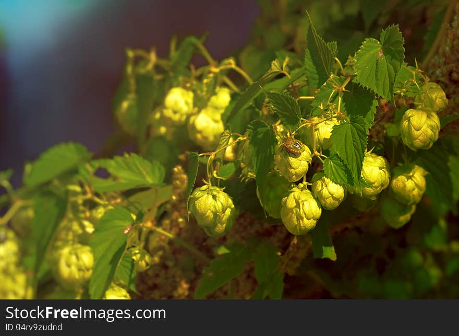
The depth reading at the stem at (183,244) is 54.1 cm.
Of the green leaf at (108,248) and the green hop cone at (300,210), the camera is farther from the green leaf.
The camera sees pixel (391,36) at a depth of 44.2 cm.
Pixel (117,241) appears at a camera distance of 50.2 cm.
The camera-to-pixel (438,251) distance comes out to 69.3 cm.
